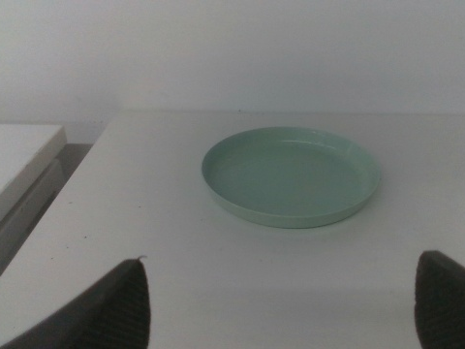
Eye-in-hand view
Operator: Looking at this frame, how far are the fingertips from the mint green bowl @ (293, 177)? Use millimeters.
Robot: 360 millimeters.
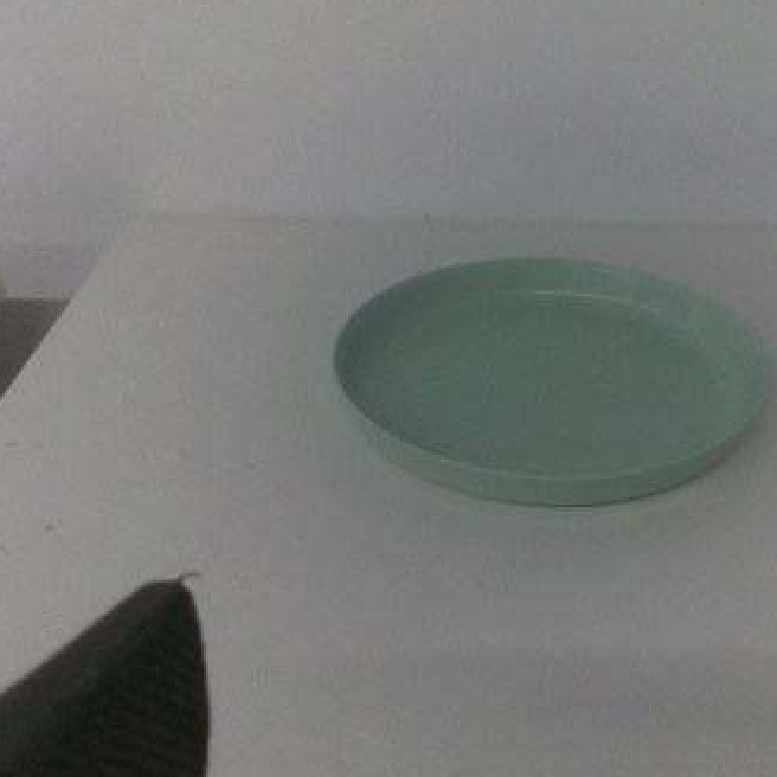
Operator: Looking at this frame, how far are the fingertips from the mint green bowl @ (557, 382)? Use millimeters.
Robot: 360 millimeters.
